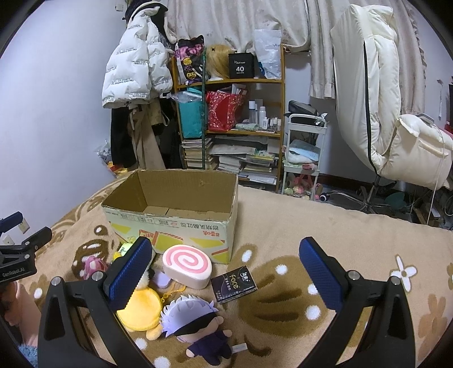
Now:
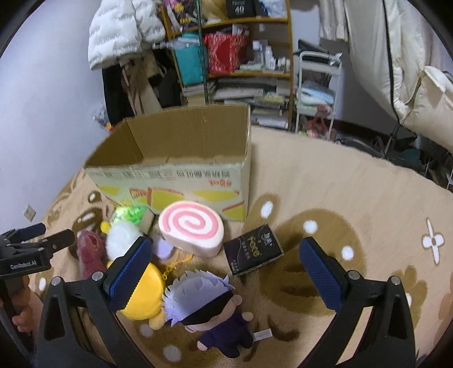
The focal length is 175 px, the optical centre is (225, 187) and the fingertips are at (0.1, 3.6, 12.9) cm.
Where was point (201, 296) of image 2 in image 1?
[192, 313]
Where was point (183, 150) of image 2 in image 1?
[182, 204]
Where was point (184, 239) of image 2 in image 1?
[181, 272]
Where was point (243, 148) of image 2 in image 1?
[229, 209]
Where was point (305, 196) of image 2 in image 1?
[280, 245]
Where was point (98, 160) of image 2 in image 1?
[110, 202]
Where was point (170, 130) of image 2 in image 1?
[173, 186]
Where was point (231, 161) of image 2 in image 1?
[219, 219]
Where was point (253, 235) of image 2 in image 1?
[234, 273]
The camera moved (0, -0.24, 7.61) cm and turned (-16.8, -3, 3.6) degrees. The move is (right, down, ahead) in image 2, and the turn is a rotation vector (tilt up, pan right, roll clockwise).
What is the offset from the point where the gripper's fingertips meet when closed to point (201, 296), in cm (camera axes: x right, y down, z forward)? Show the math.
In image 1: (192, 313)
Lens distortion: too large to triangulate
Estimated depth ~ 15.1 cm
Right of the camera ~ -2.4 cm
Down from the camera ~ 11.0 cm
Offset = (right, down, depth) - fingertips = (-2.4, 11.0, 15.1) - (0.1, 3.6, 12.9) = (-2.5, 7.4, 2.2) cm
Would closing now pinch that exact spot? no
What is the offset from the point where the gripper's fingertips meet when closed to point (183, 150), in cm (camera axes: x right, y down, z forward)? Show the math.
In image 1: (182, 204)
Lens distortion: small
Corrected for the turn = (182, 204) rotated by (16.8, 3, -3.6) degrees = (191, 155)
Disparity in x = 191 - 183 = 8 px, too small to triangulate
Estimated depth ~ 33.9 cm
Right of the camera ~ -8.4 cm
Down from the camera ~ -7.5 cm
Offset = (right, down, depth) - fingertips = (-8.4, -7.5, 33.9) - (0.1, 3.6, 12.9) = (-8.5, -11.1, 21.0) cm
Would closing now pinch that exact spot? no
